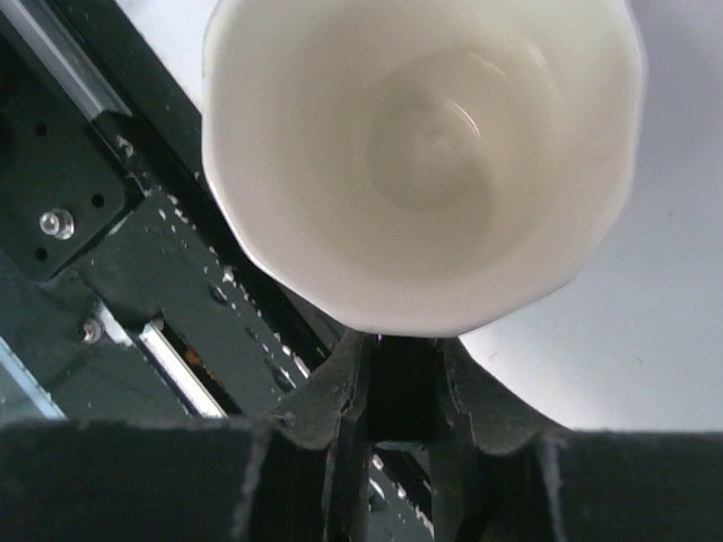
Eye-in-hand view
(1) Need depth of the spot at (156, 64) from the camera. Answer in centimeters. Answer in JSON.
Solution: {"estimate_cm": 23.1}
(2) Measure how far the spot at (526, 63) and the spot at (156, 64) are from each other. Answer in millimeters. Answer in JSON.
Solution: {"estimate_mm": 187}
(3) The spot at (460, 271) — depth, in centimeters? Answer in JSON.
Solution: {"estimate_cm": 10.4}
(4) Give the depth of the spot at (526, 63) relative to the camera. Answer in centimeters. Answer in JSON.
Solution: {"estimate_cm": 10.5}
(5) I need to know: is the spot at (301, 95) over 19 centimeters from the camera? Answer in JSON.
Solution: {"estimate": false}
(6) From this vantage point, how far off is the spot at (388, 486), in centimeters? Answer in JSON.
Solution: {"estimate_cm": 23.1}
